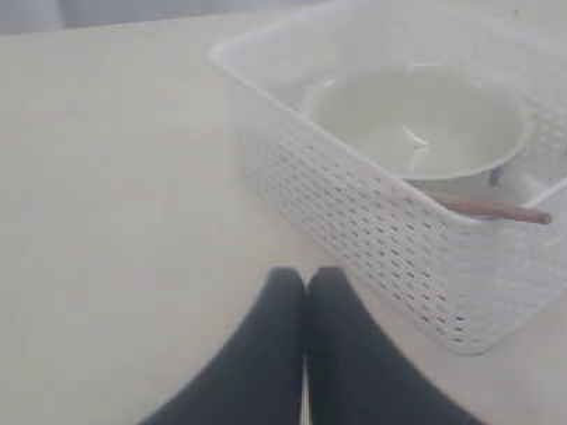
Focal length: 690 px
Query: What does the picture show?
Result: A white perforated basket holding a pale bowl and a brown stick sits on a light surface, with dark gripper fingers at the bottom.
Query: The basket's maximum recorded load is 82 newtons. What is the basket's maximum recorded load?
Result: The basket's maximum recorded load is 82 newtons.
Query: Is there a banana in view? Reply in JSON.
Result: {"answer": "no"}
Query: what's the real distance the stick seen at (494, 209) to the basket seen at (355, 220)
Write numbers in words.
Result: eight centimetres
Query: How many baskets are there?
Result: Just one
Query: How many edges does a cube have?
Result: Twelve edges
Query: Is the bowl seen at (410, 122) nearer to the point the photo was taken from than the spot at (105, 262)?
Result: no
